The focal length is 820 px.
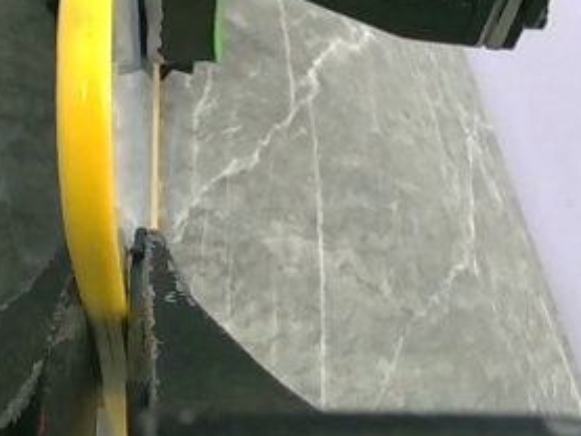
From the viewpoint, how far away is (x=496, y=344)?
2.073 feet

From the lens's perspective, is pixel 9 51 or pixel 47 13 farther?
pixel 47 13

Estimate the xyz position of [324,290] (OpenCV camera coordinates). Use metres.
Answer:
(0.016, 0.037, 0.446)

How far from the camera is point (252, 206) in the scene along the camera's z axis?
416 mm

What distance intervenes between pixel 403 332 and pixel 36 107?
0.932ft

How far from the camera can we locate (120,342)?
9.1cm

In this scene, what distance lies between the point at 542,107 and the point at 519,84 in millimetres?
35

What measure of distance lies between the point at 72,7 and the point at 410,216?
0.51m

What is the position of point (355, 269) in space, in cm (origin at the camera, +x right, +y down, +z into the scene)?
(3.5, 2.9, 48.7)

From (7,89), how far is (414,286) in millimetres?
325

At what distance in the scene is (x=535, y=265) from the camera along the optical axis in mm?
798

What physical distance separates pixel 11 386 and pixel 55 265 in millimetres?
43

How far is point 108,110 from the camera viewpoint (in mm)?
87

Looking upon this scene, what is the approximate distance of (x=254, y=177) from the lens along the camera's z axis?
1.398ft

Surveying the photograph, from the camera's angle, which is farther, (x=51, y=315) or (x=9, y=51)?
(x=9, y=51)

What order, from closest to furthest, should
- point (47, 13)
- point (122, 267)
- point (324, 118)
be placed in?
point (122, 267) → point (47, 13) → point (324, 118)

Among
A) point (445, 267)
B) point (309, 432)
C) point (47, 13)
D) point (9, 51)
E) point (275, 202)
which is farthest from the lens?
point (445, 267)

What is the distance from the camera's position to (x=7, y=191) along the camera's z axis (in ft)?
0.91

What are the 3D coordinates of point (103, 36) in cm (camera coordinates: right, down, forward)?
(-2.1, -2.0, 8.9)

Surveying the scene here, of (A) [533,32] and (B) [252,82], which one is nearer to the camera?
(B) [252,82]

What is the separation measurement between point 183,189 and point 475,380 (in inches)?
11.46

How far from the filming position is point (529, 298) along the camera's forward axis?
74.1 centimetres

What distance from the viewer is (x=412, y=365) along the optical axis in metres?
0.51
